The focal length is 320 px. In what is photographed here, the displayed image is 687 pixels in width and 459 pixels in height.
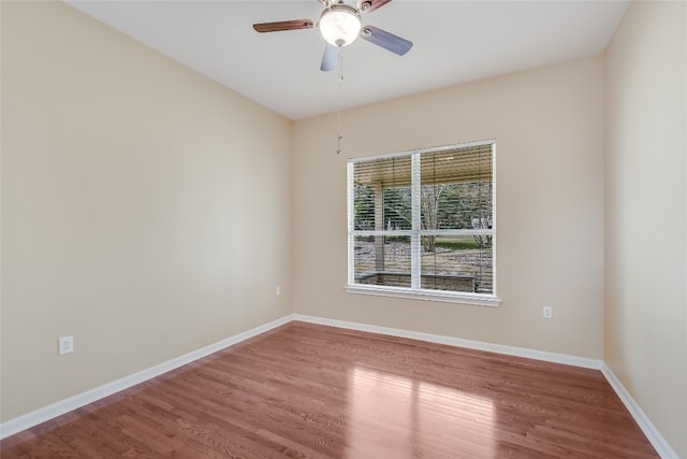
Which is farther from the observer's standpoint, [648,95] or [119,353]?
[119,353]

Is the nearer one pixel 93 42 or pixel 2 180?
pixel 2 180

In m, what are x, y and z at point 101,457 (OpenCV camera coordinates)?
(-1.34, 1.26, 1.75)

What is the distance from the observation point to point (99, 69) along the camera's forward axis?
238cm

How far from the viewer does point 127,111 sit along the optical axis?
254 centimetres

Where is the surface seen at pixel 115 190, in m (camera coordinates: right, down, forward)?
(-1.77, -0.30, 2.47)

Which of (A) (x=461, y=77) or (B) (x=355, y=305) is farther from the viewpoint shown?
(B) (x=355, y=305)

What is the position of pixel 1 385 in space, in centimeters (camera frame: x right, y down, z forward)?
(-204, 93, 189)

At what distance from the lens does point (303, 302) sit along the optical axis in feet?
14.3

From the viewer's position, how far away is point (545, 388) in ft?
8.07

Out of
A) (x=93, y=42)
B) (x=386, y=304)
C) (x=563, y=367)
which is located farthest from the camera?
(x=386, y=304)

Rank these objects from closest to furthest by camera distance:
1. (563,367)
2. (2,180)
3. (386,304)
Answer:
(2,180) < (563,367) < (386,304)

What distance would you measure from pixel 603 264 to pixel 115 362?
411cm

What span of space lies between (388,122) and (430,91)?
56 cm

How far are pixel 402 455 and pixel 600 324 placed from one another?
87.5 inches

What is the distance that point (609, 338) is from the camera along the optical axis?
8.63 ft

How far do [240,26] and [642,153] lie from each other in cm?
289

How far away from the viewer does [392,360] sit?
302 centimetres

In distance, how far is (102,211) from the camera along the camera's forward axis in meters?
2.38

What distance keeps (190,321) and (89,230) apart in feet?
4.00

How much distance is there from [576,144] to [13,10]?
4.26 metres

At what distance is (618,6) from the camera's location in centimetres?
218

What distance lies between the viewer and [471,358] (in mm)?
3051
